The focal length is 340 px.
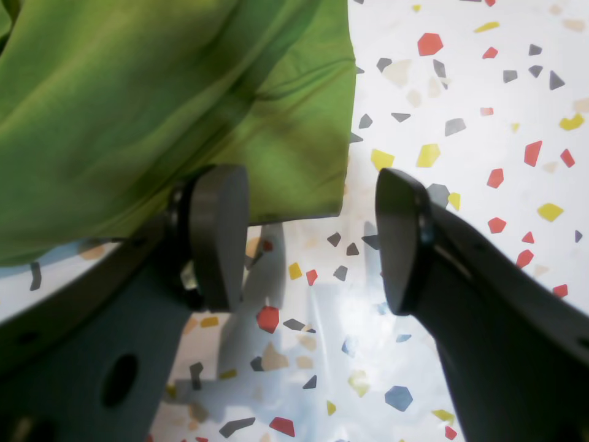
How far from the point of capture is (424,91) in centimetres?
17.9

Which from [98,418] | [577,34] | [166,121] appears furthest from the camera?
[577,34]

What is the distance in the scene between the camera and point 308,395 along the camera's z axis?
0.182 meters

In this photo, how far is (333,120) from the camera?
0.568 ft

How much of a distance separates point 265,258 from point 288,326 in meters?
0.039

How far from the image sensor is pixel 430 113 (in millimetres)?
179

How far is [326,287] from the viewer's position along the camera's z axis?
0.182 meters

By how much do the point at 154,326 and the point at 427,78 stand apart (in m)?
0.176

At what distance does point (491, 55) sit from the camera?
0.177m

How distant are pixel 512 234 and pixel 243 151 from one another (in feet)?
0.498

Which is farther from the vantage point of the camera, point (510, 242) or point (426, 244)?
point (510, 242)

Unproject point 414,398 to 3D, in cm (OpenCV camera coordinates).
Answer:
(6.6, 9.7, 18.1)

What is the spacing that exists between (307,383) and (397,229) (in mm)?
124

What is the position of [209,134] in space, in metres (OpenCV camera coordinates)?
(-0.043, -0.044, 0.173)

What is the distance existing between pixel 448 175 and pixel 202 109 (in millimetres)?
130

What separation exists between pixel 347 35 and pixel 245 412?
208 mm

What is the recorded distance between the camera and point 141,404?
0.076 m

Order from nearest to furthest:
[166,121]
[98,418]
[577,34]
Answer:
1. [98,418]
2. [166,121]
3. [577,34]

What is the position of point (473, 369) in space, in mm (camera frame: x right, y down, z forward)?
(38, 31, 69)

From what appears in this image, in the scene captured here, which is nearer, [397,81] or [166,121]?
[166,121]

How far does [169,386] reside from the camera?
18.4cm

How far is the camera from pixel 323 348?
0.597 feet
